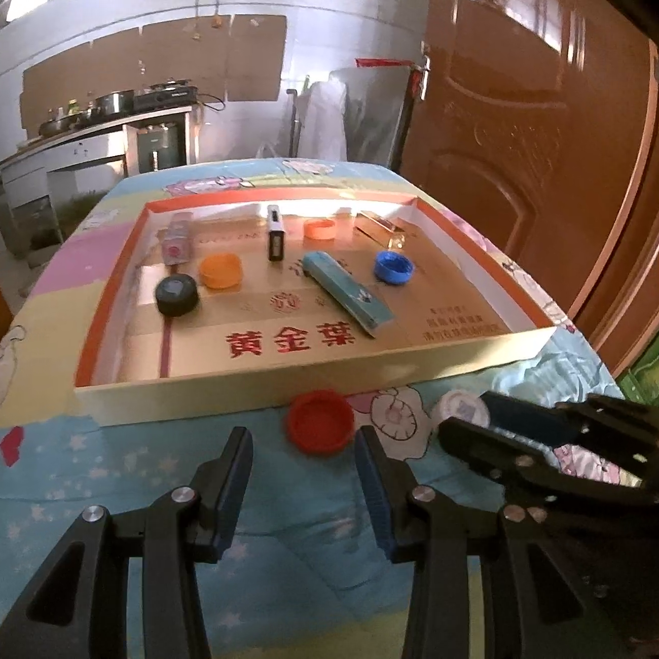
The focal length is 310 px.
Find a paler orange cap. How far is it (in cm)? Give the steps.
Position in the image: (320, 229)
Opposite edges: (303, 229), (336, 229)
Span in the image = 336 - 303 = 33 px
Real span ~ 2.9 cm
Distance from the camera = focal length * real span / span in the image = 310 * 2.9 / 33 = 27.2 cm
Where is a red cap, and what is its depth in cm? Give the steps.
Position in the image: (321, 422)
Opposite edges: (284, 423), (354, 423)
Span in the image = 354 - 284 = 70 px
Real span ~ 3.3 cm
Distance from the camera = focal length * real span / span in the image = 310 * 3.3 / 70 = 14.6 cm
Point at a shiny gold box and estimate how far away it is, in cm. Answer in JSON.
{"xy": [381, 228], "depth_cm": 26.6}
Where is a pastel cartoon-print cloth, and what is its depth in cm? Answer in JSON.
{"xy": [117, 467], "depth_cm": 12.0}
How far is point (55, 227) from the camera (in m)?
1.246
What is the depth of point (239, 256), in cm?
23.3
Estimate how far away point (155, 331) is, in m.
0.176
